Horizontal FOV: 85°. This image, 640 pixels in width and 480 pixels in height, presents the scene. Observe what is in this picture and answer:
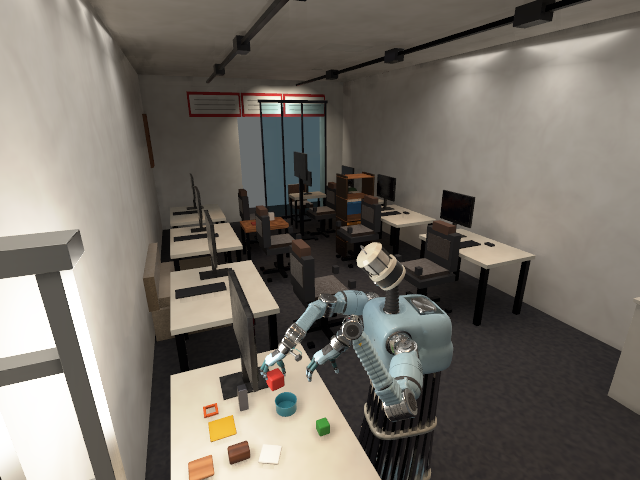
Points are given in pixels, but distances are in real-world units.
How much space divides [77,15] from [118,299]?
1753 mm

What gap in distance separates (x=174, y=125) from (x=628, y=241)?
7159 mm

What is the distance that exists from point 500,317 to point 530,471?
1975mm

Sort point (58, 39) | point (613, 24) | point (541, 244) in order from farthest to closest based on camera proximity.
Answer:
point (541, 244)
point (613, 24)
point (58, 39)

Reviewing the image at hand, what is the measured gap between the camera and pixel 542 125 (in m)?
3.794

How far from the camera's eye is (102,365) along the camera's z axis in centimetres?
161.8

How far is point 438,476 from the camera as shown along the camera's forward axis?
2197 millimetres

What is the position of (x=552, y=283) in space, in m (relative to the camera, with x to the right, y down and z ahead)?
(2.625, 0.491, 3.921)

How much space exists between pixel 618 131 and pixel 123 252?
4.332m

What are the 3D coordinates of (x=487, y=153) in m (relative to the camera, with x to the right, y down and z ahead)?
(2.174, -1.123, 4.507)

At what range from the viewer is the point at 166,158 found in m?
6.978

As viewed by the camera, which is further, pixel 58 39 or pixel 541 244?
pixel 541 244

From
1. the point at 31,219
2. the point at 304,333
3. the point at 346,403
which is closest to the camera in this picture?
the point at 31,219

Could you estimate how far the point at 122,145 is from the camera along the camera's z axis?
3240 mm

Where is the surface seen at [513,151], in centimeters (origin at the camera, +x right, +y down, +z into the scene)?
(231.7, -106.0, 415.9)

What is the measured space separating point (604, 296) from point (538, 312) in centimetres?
73.3

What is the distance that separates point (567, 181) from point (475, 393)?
2.409m

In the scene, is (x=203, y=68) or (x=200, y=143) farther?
(x=200, y=143)

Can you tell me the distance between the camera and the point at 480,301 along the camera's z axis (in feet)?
12.129

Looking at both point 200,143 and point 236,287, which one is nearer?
point 236,287

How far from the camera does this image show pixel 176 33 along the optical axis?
11.502ft

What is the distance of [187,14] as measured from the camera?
114.08 inches

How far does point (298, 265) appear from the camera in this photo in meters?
3.240
